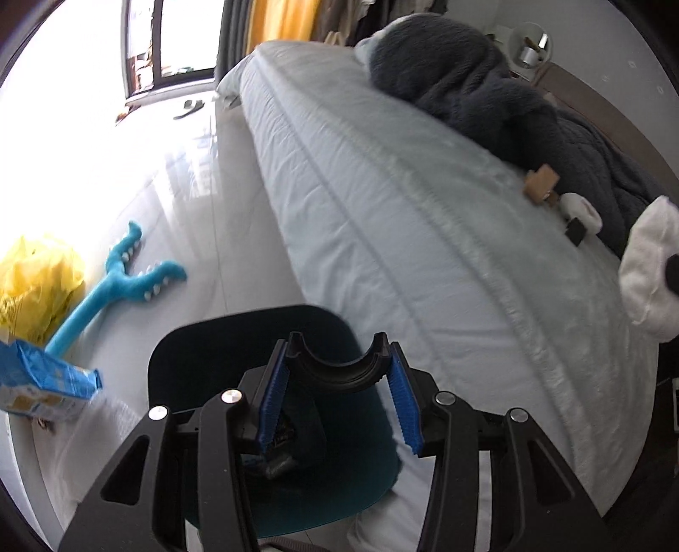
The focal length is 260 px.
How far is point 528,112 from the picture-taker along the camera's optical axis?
201 millimetres

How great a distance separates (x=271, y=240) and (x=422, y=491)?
25.19 inches

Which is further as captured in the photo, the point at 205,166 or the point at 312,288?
the point at 205,166

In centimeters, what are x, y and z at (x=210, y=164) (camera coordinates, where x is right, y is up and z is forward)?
(-47.0, 43.1, 81.8)

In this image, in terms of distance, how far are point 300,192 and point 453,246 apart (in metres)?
0.209

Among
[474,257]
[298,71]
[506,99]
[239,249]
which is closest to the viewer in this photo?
[474,257]

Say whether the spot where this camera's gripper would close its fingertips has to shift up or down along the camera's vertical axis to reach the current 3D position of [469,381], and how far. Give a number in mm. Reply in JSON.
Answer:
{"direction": "down", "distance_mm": 27}

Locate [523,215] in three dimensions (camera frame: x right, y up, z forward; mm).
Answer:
(156, 55, 173)

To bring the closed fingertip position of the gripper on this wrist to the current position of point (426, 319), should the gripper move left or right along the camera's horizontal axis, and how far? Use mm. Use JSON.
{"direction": "right", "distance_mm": 60}

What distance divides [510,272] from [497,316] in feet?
0.096

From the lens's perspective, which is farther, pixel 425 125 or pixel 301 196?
pixel 301 196

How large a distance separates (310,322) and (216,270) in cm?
42.6

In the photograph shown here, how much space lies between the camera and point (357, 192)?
222 millimetres

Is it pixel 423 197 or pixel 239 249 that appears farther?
pixel 239 249

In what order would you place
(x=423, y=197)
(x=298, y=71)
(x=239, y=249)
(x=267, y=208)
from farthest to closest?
(x=267, y=208), (x=239, y=249), (x=298, y=71), (x=423, y=197)

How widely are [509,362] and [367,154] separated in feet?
0.646

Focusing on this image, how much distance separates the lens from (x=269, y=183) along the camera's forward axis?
0.433m

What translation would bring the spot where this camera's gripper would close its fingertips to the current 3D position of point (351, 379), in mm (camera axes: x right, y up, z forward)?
(7, -9, -18)

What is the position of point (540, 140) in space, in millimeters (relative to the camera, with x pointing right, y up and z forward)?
(261, 181, 220)

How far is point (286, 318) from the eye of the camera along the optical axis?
0.860 ft

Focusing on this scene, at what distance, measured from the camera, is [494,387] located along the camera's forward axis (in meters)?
0.125

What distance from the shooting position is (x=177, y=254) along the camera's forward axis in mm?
590

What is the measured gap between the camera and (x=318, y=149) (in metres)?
0.273

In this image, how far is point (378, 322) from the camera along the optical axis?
207 millimetres

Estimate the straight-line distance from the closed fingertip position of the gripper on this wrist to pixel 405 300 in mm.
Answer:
76

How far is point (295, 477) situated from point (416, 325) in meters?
0.381

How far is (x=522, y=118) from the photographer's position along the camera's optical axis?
8.41 inches
